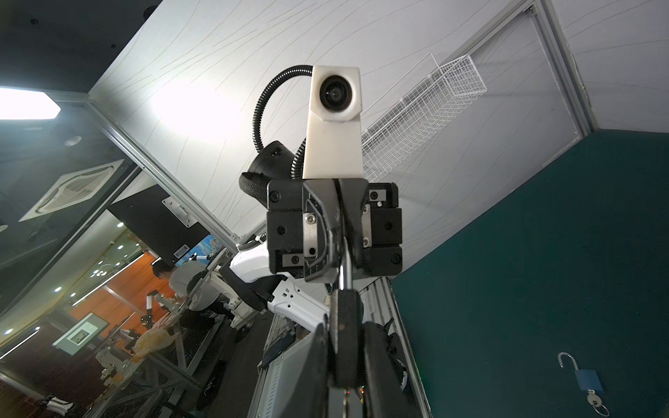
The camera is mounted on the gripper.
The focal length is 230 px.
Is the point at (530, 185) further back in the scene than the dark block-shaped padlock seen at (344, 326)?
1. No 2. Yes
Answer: 2. Yes
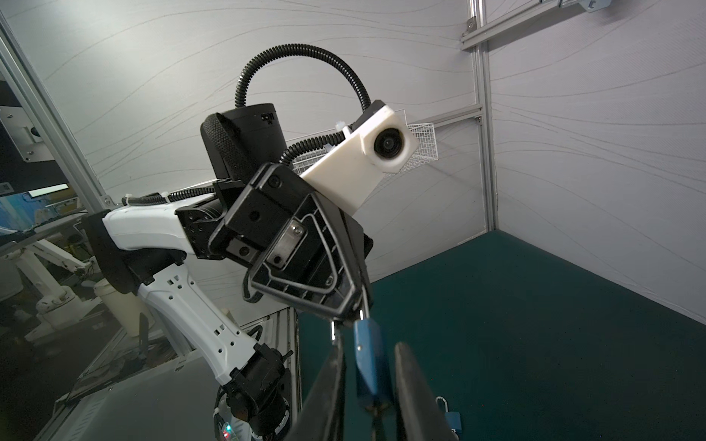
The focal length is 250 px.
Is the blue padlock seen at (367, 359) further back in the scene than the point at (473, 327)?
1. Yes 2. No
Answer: 2. No
